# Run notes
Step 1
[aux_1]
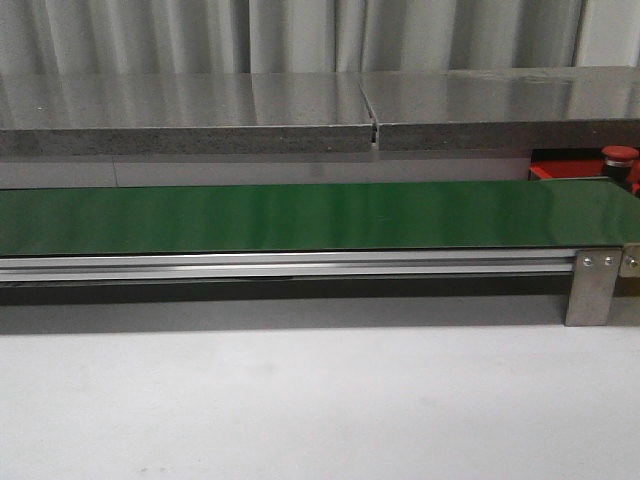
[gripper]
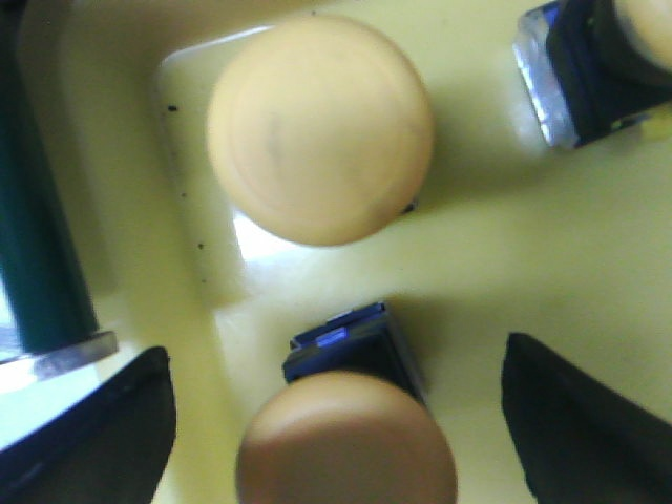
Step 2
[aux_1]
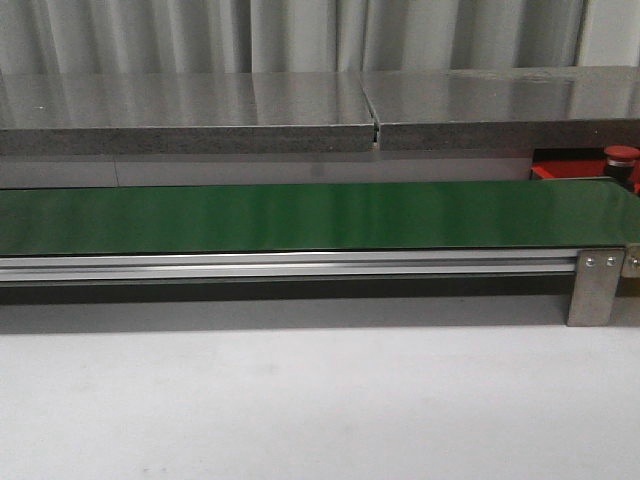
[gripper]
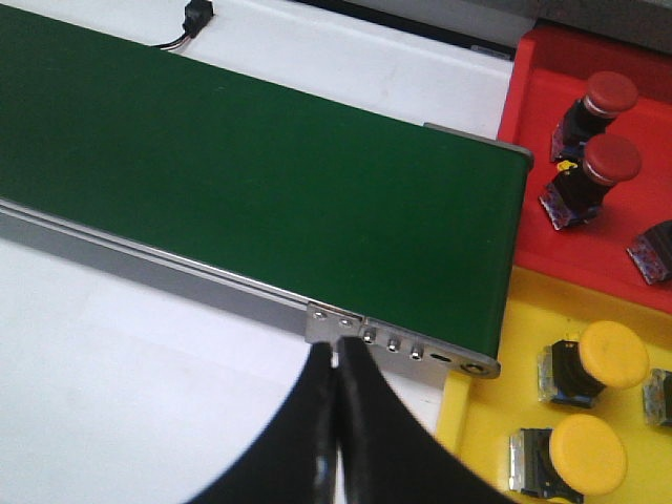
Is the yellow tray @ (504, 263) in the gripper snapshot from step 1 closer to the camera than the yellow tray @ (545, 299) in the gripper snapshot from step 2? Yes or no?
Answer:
Yes.
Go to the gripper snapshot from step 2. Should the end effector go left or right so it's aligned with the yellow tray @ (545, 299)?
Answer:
Right.
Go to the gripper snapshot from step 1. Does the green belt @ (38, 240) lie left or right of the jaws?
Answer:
Left.
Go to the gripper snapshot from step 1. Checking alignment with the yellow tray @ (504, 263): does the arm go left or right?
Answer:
Right.
